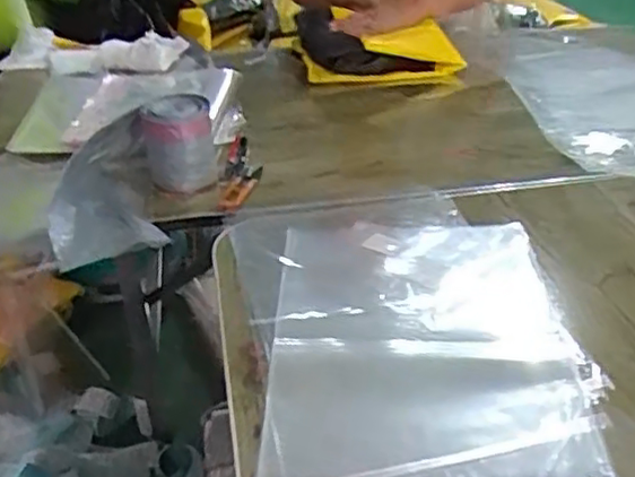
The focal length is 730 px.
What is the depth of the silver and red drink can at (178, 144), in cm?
83.7
